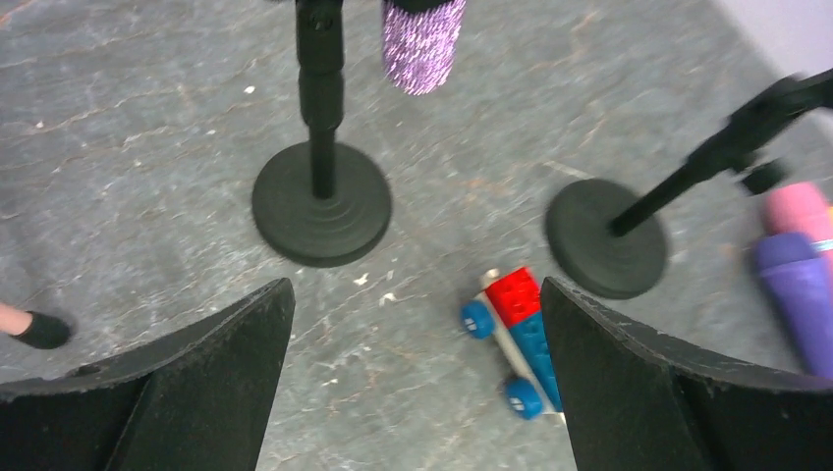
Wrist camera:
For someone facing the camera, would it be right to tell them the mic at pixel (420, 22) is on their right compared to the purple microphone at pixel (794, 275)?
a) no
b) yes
b
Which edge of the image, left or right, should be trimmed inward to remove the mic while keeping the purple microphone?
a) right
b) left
b
